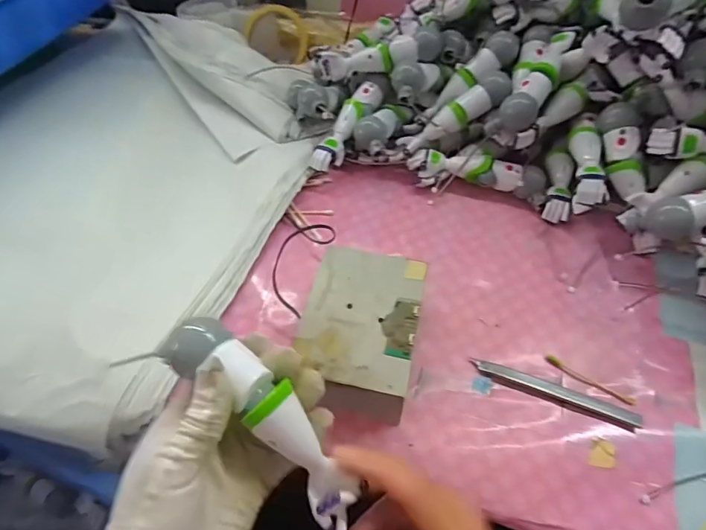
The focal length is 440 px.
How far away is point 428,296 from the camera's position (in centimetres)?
42.4

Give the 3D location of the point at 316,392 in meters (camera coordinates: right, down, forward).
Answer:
(-0.021, 0.073, 0.254)

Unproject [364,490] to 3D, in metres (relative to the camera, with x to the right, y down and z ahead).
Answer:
(0.006, 0.123, 0.242)

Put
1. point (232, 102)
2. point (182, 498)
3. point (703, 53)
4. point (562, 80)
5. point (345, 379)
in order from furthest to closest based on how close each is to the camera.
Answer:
point (232, 102)
point (562, 80)
point (703, 53)
point (345, 379)
point (182, 498)

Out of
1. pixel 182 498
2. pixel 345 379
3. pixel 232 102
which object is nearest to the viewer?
pixel 182 498

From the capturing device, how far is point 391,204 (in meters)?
0.500

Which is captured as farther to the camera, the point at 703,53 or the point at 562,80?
the point at 562,80

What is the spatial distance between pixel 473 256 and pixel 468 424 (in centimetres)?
17.3

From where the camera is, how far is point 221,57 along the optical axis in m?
0.592

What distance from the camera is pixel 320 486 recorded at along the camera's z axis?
0.794 feet

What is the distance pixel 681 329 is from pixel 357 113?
0.387 meters

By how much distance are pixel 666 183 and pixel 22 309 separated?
0.642m

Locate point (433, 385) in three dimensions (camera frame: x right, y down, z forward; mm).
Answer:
(68, 101, 372)

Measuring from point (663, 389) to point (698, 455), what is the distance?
0.053 metres

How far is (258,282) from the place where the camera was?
1.448ft

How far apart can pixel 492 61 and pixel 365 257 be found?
27.9 centimetres

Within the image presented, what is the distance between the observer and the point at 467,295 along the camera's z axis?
425 millimetres

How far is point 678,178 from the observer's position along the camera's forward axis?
419 millimetres

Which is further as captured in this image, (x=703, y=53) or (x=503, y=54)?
(x=503, y=54)

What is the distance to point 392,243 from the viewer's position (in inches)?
18.32

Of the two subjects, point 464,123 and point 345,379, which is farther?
point 464,123

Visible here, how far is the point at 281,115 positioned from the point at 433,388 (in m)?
0.381

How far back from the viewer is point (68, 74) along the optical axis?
2.409 ft
